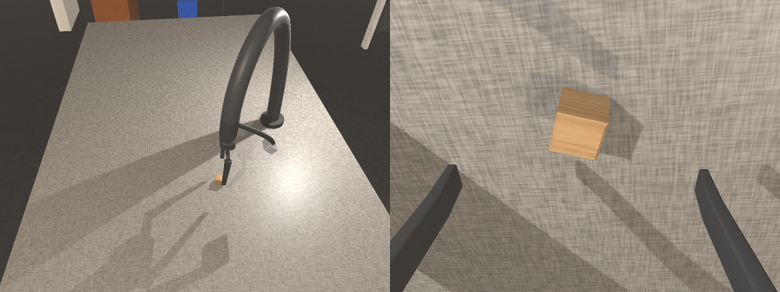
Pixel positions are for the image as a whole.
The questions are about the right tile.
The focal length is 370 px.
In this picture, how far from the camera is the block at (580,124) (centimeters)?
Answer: approx. 18.6cm
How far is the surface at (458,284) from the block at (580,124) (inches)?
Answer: approx. 9.9in
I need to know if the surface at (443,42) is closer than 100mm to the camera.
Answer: no
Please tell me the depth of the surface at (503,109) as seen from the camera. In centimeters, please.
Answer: approx. 21.7cm
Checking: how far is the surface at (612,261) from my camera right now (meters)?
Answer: approx. 0.314m
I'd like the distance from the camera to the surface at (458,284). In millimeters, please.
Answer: approx. 358mm
